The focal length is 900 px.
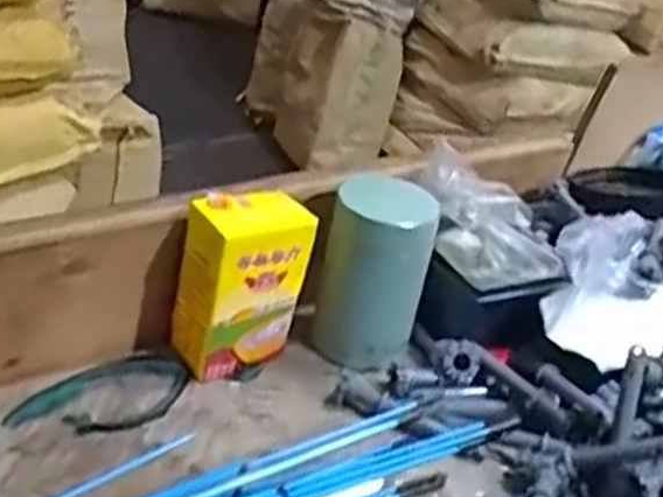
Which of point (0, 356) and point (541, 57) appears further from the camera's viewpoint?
point (541, 57)

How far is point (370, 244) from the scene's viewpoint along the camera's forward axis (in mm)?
542

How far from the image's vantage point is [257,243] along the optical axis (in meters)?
0.500

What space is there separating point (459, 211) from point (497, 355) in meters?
0.098

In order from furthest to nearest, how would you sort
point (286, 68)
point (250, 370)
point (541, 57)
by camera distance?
point (286, 68) > point (541, 57) > point (250, 370)

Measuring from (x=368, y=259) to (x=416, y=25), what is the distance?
5.863 ft

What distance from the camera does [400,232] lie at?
54.2 centimetres

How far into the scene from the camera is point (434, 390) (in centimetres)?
55.5

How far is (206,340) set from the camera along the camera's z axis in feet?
1.701

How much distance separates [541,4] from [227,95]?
905 millimetres

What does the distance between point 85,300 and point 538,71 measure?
5.684 ft

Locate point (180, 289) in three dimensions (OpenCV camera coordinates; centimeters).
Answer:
(-8.9, 2.4, 52.6)

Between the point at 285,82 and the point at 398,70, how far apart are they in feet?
0.976

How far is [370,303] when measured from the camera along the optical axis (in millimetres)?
555

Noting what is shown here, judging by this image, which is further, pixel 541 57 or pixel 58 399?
pixel 541 57

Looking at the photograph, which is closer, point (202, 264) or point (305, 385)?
point (202, 264)

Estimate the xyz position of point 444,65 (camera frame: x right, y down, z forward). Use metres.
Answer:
(0.278, -0.451, 2.210)

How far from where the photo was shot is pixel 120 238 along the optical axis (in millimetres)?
503

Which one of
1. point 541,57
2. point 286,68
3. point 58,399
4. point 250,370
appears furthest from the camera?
point 286,68

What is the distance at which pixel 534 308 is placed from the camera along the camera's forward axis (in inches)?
22.59

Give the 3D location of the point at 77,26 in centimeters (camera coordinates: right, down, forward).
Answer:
(-48.4, -42.4, 169.5)

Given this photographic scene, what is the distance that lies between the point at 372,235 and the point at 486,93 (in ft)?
5.334

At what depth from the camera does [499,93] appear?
2096mm
